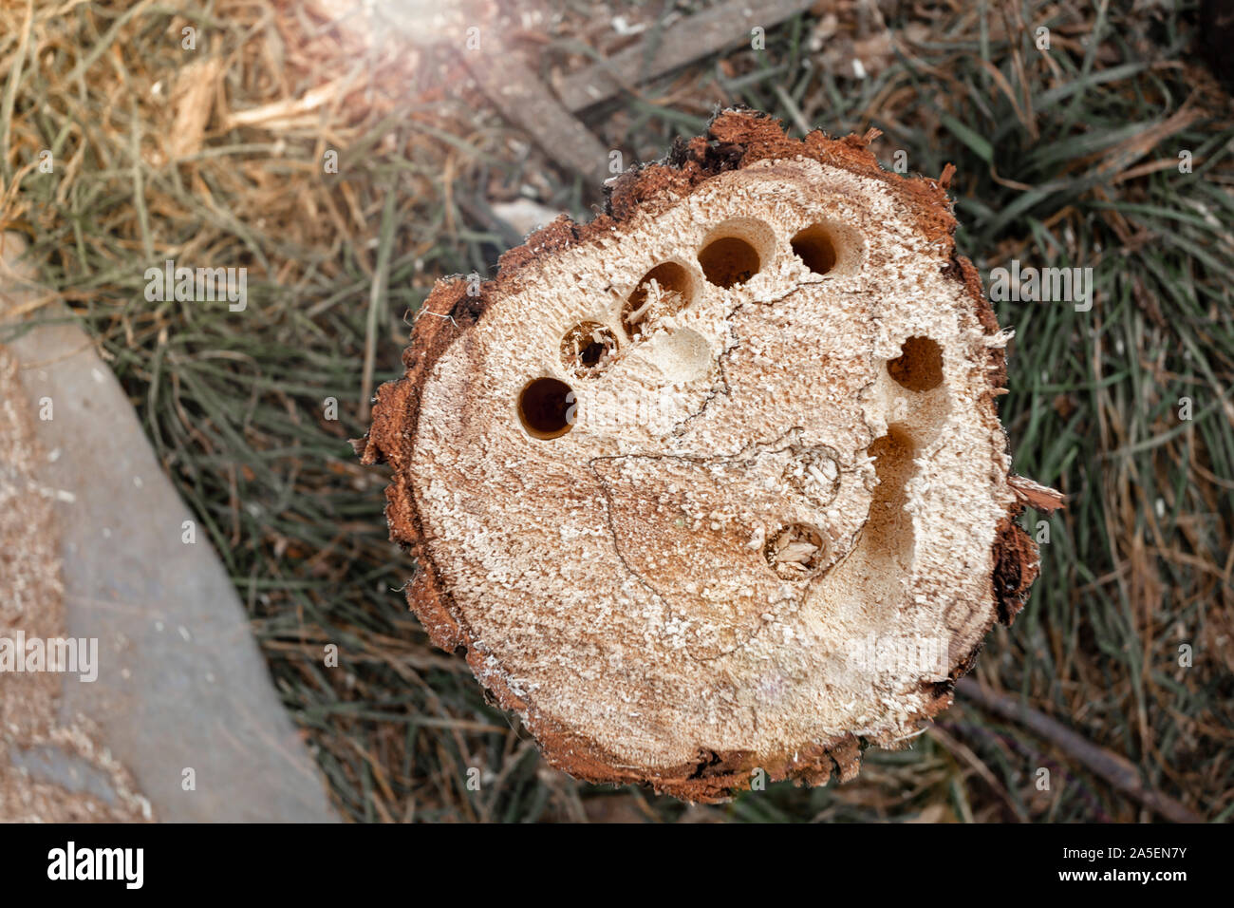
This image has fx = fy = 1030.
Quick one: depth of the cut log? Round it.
About 33 cm.
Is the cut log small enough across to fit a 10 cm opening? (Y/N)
N.
